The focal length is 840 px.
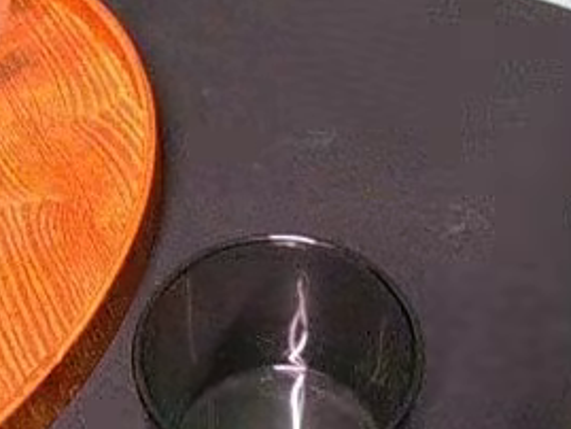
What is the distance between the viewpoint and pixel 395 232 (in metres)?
0.29

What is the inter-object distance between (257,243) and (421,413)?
0.244ft

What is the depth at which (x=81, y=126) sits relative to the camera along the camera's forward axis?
32.3 centimetres

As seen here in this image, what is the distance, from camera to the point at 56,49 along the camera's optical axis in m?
0.36

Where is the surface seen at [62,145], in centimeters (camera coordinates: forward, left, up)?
(31.6, 8.4, 2.6)

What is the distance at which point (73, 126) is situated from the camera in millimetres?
323

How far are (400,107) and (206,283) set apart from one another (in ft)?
0.50

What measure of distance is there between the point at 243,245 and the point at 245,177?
0.10 meters

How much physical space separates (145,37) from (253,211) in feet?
0.38

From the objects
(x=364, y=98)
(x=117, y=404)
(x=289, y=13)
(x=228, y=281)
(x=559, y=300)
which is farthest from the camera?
(x=289, y=13)

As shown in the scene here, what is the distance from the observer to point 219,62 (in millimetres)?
355

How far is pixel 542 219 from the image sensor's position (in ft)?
0.96

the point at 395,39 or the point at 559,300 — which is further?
the point at 395,39

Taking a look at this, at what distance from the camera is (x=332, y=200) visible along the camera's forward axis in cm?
29.9

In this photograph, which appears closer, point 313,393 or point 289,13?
point 313,393

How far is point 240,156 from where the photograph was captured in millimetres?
315

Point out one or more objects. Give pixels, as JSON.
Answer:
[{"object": "glass", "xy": [279, 398]}]

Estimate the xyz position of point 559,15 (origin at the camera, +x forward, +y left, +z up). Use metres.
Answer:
(0.377, -0.123, 0.089)
